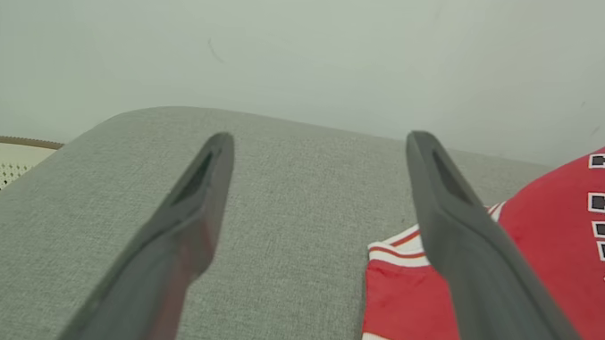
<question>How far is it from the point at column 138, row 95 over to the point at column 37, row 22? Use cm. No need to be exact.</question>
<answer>18 cm</answer>
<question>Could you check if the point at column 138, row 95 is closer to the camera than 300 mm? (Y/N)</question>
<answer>N</answer>
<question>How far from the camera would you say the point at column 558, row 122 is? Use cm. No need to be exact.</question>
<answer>59 cm</answer>
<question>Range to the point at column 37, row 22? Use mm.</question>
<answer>627 mm</answer>
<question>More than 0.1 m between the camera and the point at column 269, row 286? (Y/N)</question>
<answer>Y</answer>
